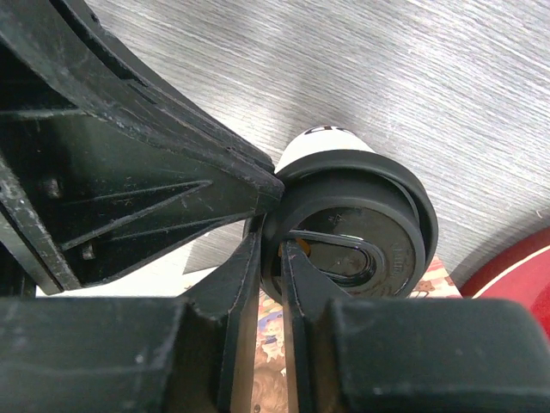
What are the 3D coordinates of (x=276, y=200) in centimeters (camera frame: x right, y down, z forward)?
(0.0, -0.2, 13.4)

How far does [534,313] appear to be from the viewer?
0.30 m

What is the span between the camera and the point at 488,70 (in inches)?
8.54

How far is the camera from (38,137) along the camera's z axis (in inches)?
3.14

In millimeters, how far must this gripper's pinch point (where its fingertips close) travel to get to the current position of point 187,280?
188

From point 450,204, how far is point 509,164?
48 mm

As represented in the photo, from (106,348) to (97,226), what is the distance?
76mm

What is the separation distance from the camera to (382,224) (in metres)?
0.13

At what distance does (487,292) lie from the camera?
28.4 centimetres

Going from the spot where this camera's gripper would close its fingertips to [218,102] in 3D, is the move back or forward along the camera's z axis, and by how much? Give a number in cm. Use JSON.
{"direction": "forward", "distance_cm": 8.9}

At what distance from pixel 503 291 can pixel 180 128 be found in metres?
0.31

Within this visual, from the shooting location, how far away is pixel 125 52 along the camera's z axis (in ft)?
0.32

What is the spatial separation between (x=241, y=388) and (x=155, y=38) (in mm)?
223

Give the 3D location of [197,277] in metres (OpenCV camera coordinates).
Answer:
(-0.072, 0.065, 0.308)

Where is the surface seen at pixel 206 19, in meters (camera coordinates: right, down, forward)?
(-0.045, -0.120, 0.215)

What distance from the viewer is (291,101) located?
0.23 meters

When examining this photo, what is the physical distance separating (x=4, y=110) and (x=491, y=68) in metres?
0.26

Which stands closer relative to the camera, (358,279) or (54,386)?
(54,386)

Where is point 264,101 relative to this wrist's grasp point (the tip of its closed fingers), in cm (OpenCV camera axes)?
(-0.6, -9.1, 8.7)

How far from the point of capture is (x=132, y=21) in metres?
0.22

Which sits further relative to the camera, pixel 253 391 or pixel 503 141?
pixel 503 141

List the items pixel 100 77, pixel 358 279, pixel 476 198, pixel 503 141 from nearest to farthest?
pixel 100 77
pixel 358 279
pixel 503 141
pixel 476 198

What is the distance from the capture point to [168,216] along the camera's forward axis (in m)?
0.12

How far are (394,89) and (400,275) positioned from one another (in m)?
0.14

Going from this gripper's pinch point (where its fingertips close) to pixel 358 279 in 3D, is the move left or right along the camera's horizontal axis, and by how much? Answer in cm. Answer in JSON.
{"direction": "right", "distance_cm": 3.9}

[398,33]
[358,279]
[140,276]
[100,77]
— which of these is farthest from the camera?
[140,276]

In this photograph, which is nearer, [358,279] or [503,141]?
[358,279]
